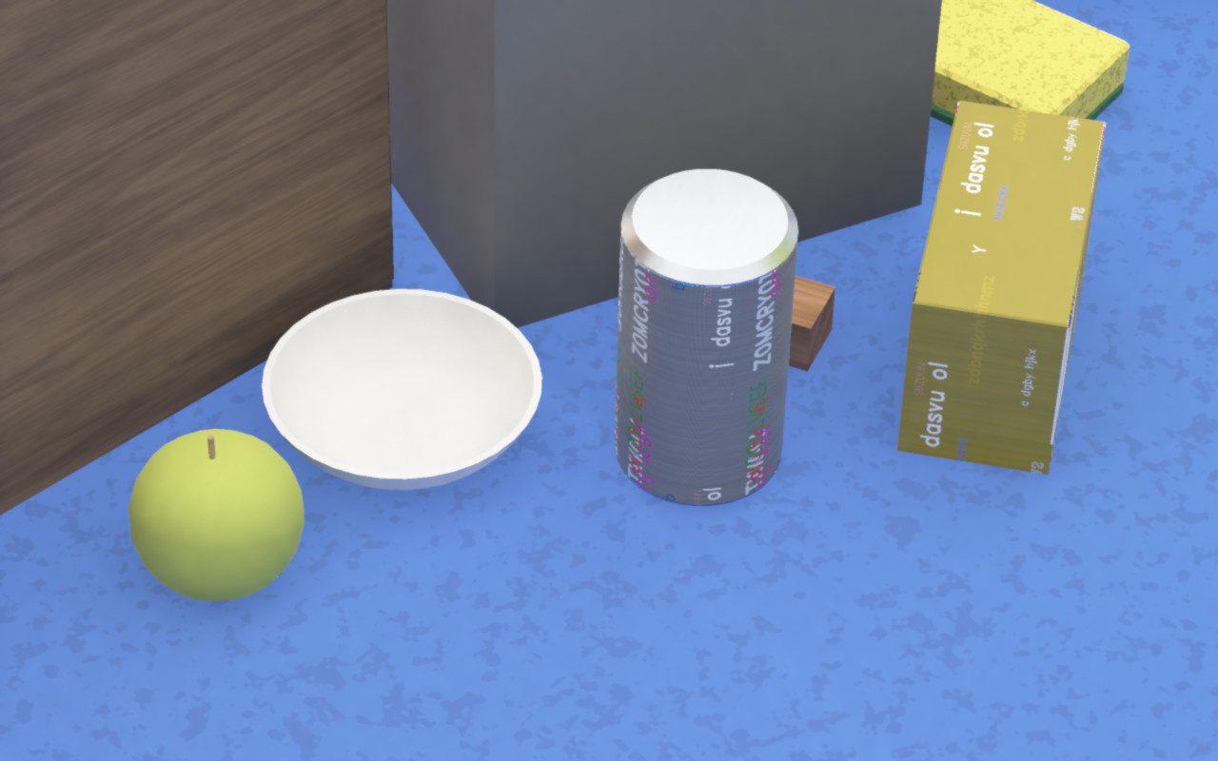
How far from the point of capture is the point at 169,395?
143.4cm

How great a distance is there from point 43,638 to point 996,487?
37.4cm

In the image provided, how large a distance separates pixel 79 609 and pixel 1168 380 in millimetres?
447

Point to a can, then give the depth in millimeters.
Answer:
[703,336], 1345 millimeters

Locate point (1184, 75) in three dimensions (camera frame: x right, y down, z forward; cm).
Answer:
(25.7, -13.6, 161.7)

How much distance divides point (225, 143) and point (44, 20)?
122mm

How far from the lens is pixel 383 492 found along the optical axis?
1413 mm

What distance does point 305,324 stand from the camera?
1440mm

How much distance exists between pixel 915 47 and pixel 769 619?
264mm

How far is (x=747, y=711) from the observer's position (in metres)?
1.33

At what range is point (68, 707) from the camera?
52.25 inches

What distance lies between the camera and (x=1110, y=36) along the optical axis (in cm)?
159.1

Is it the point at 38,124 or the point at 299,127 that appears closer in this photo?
the point at 38,124

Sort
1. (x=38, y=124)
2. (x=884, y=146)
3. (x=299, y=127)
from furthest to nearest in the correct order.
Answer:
(x=884, y=146) > (x=299, y=127) > (x=38, y=124)

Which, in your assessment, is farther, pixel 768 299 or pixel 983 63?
pixel 983 63

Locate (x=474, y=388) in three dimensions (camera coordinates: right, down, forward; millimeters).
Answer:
(-54, 3, 1447)

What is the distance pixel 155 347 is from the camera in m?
1.41

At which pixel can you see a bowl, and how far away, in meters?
(402, 387), 1.451 meters

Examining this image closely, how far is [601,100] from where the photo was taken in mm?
1424
